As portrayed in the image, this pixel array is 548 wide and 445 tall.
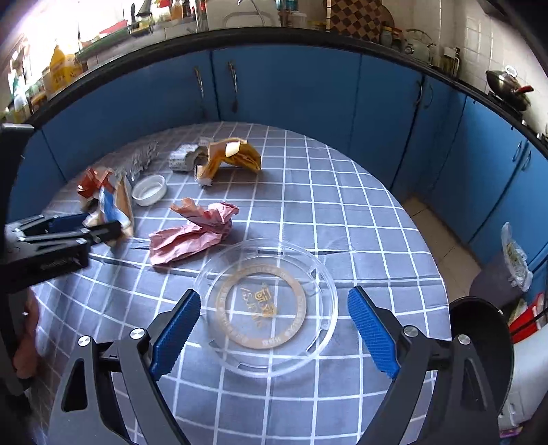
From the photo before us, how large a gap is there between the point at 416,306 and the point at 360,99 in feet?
1.88

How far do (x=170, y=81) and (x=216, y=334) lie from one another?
40.3 centimetres

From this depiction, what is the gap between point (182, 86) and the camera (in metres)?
0.29

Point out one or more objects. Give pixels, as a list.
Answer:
- clear plastic lid (263, 304)
- black bin (480, 328)

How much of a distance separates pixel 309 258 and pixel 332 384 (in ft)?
0.29

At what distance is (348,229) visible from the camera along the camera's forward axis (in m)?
0.17

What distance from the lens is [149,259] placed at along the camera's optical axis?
0.15m

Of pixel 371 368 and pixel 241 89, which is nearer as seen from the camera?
pixel 371 368

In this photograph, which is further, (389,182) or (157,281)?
(389,182)

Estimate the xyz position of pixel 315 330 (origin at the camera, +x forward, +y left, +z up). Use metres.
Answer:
(0.117, -0.025, -0.059)

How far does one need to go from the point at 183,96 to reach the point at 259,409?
0.45 meters

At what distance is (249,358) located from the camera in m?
0.11

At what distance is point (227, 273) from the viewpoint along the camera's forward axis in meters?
0.14

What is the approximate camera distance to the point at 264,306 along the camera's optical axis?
0.13 metres

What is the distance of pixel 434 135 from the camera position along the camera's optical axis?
0.74 m

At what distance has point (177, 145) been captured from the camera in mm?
275

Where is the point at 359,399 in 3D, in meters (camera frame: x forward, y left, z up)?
(0.086, -0.049, -0.096)

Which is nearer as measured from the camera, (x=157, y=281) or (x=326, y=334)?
(x=326, y=334)
